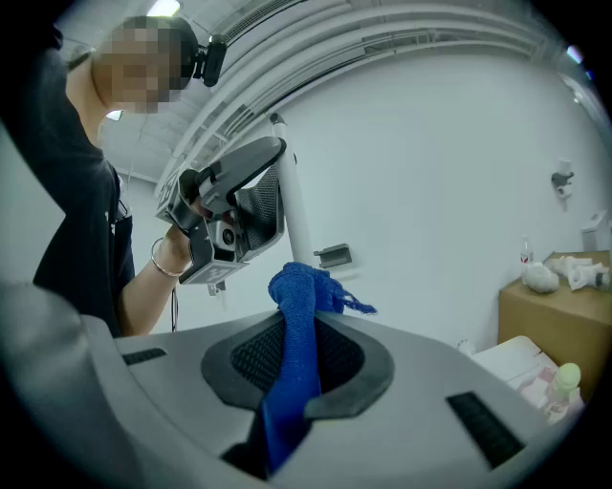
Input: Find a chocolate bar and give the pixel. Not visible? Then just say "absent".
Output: absent
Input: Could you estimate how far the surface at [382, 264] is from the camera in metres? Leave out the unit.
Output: 0.667
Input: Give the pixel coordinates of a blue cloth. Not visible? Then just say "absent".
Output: [294, 329]
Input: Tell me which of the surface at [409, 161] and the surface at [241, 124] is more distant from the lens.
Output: surface at [241, 124]
